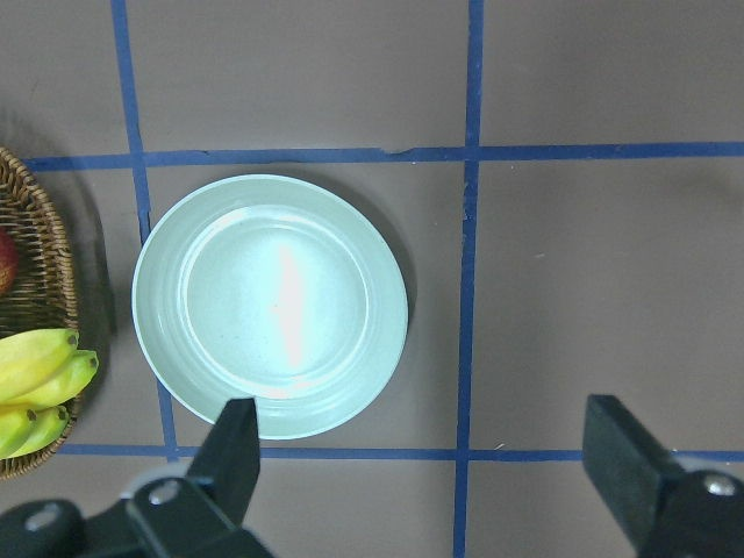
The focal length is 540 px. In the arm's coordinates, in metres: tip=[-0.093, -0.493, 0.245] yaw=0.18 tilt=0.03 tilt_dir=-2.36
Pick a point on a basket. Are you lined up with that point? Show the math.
Basket: pixel (40, 301)
Where the gripper would land: (413, 254)
Gap right in the picture ≈ -0.285 m
Gap up in the picture ≈ -0.032 m
Picture right, in the arm's axes = (cos(yaw), sin(yaw)) = (cos(0.18), sin(0.18)) = (0.984, 0.179)
Picture up, in the arm's axes = (-sin(yaw), cos(yaw)) = (-0.179, 0.984)
Move = gap right * picture right + gap up * picture up = -0.285 * (0.984, 0.179) + (-0.032) * (-0.179, 0.984) = (-0.275, -0.083) m
Goal = tip + move = (-0.093, -0.493) + (-0.275, -0.083) = (-0.368, -0.576) m
Distance to move = sqrt((-0.275)^2 + (-0.083)^2) = 0.287 m
Lined up (within 0.02 m)? 0.287 >= 0.02, so no
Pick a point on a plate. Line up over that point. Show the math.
Plate: pixel (270, 290)
Where the gripper would land: (413, 254)
Gap right in the picture ≈ -0.107 m
Gap up in the picture ≈ -0.025 m
Picture right, in the arm's axes = (cos(yaw), sin(yaw)) = (cos(0.18), sin(0.18)) = (0.984, 0.179)
Picture up, in the arm's axes = (-sin(yaw), cos(yaw)) = (-0.179, 0.984)
Move = gap right * picture right + gap up * picture up = -0.107 * (0.984, 0.179) + (-0.025) * (-0.179, 0.984) = (-0.101, -0.044) m
Goal = tip + move = (-0.093, -0.493) + (-0.101, -0.044) = (-0.194, -0.537) m
Distance to move = sqrt((-0.101)^2 + (-0.044)^2) = 0.110 m
Lined up before moving (within 0.02 m)? 0.110 >= 0.02, so no
